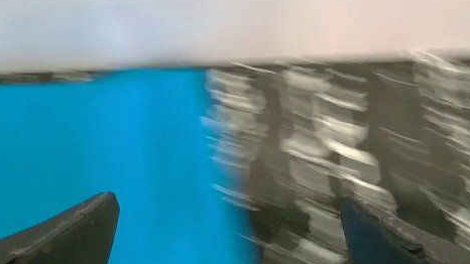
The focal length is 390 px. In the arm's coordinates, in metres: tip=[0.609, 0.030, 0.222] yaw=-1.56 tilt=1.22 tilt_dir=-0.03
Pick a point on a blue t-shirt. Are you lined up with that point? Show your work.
Blue t-shirt: pixel (83, 185)
Where the gripper would land if lowered vertically: (208, 261)
Error right in the picture: about -0.113 m
Error up in the picture: about 0.062 m
Picture right, in the arm's axes = (cos(yaw), sin(yaw)) = (cos(-1.56), sin(-1.56)) = (0.011, -1.000)
Picture up, in the arm's axes = (-sin(yaw), cos(yaw)) = (1.000, 0.011)
Move = error right * picture right + error up * picture up = -0.113 * (0.011, -1.000) + 0.062 * (1.000, 0.011) = (0.061, 0.114) m
Goal = tip + move = (0.609, 0.030) + (0.061, 0.114) = (0.670, 0.144) m
Length of the move = sqrt(0.061^2 + 0.114^2) = 0.129 m
Lined up (within 0.02 m)? 0.129 >= 0.02, so no
